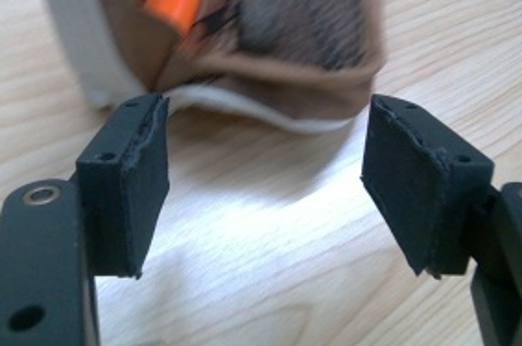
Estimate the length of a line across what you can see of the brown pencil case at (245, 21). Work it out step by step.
Physical size: about 11.9 cm
Opposite edges: (56, 21), (379, 21)
Apparent size = 379 - 56 = 323 px
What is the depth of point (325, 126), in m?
0.153
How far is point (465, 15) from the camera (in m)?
0.236
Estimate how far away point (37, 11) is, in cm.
20.1
